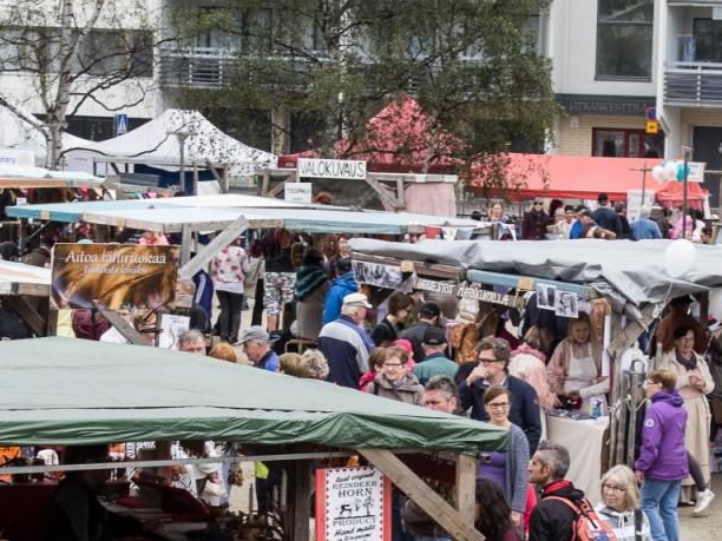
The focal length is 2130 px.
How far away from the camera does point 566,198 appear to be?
4553cm

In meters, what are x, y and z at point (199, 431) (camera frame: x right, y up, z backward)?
(-0.68, -0.68, -9.04)

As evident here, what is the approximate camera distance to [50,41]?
144ft

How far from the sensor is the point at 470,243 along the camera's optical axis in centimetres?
1992

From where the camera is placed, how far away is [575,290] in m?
17.4

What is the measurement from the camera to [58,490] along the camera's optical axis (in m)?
10.9

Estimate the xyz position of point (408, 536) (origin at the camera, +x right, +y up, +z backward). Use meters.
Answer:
(0.33, -1.87, -14.84)

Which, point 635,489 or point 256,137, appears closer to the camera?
point 635,489

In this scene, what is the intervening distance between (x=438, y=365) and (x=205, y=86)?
95.3 feet

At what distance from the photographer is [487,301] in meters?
18.9

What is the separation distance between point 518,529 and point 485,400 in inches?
131

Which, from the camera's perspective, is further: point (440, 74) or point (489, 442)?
point (440, 74)

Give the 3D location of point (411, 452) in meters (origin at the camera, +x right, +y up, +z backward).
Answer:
(0.23, -0.83, -9.77)

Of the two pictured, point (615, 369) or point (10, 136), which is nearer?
point (615, 369)

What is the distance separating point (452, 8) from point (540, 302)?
24.0m

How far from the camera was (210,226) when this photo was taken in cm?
2236

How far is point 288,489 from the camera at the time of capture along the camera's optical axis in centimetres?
1085

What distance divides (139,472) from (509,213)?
103 feet

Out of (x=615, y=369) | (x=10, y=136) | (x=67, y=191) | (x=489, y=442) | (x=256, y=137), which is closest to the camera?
(x=489, y=442)

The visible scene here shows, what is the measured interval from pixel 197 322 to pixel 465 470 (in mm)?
13318

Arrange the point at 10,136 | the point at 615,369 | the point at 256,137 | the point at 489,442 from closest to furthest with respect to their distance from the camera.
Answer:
the point at 489,442 < the point at 615,369 < the point at 256,137 < the point at 10,136

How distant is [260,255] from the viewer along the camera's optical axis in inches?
1085

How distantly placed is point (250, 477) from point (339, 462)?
6178mm
